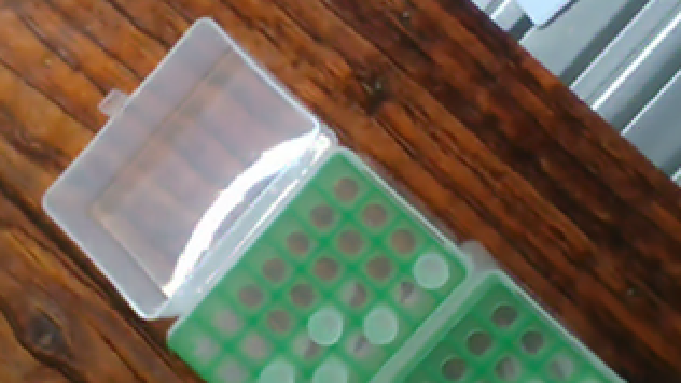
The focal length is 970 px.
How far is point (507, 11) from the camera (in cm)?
55.2
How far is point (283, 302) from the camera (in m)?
0.435
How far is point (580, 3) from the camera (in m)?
0.550
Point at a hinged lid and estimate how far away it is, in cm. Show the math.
Pixel: (205, 147)
Opposite edges: (94, 259), (269, 74)
Apparent span = sqrt((269 - 94)**2 + (259 - 74)**2) = 255 px
Actual span ~ 13.0 cm
Depth = focal length * actual span / apparent span = 970 * 13.0 / 255 = 49.5 cm
